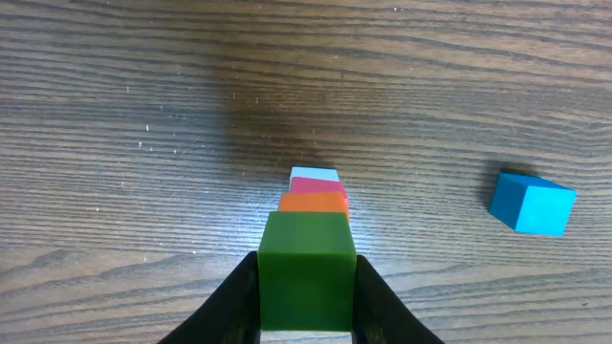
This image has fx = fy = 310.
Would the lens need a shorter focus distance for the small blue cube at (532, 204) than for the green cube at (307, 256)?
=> No.
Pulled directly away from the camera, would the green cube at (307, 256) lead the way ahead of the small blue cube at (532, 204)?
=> No.
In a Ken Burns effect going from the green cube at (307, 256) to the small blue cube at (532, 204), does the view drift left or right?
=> Right.
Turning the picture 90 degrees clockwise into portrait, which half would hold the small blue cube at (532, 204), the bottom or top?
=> Bottom.
